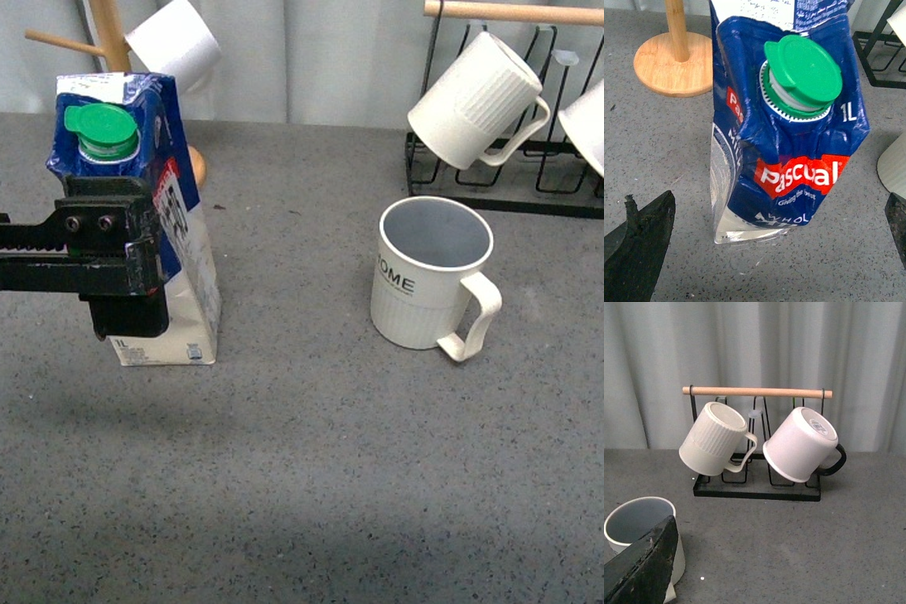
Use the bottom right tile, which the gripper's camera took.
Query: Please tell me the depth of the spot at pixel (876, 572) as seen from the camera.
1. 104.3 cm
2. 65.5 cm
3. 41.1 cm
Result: 3
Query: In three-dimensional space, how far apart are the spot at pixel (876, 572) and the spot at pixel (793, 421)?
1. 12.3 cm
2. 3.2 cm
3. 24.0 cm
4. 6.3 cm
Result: 3
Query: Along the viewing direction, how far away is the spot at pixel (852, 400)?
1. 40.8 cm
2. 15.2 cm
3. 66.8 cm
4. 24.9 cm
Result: 3
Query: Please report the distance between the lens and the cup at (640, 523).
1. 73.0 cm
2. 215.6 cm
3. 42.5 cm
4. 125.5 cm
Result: 3
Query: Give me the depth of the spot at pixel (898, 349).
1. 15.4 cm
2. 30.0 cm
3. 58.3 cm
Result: 3
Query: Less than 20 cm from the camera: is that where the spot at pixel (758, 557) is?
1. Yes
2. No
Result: 2
